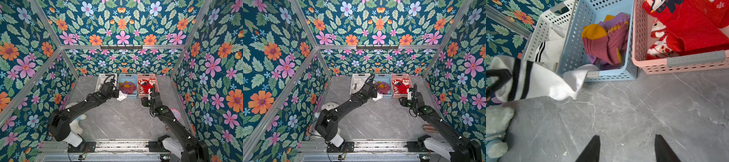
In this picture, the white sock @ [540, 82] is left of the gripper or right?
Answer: left
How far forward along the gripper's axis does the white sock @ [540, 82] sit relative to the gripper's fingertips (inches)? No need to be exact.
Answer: roughly 5 in
